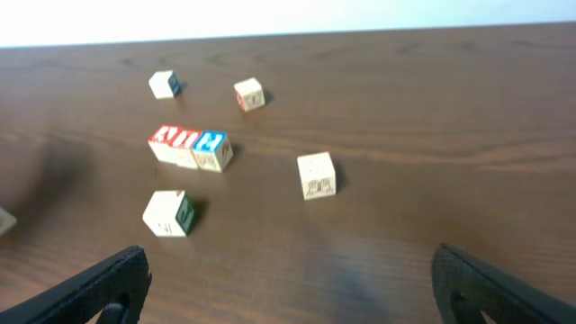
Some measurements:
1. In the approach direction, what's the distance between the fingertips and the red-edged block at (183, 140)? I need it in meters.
0.225
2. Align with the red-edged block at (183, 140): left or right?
left
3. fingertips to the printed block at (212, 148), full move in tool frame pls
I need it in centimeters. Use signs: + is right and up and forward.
(-7.6, -4.2, 20.8)
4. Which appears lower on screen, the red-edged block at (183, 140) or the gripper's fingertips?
the gripper's fingertips
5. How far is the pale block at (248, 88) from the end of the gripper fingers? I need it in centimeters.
31.8
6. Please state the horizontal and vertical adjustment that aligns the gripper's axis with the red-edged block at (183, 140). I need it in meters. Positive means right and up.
(-0.112, -0.041)
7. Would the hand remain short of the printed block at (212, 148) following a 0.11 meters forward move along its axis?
yes
